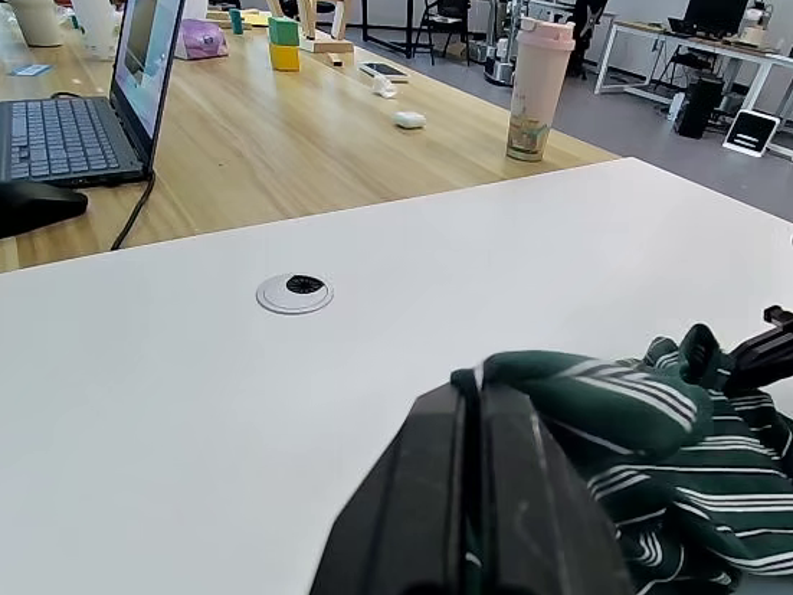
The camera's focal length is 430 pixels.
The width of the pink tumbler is 7.2 cm.
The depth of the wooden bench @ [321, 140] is 63.8 cm.
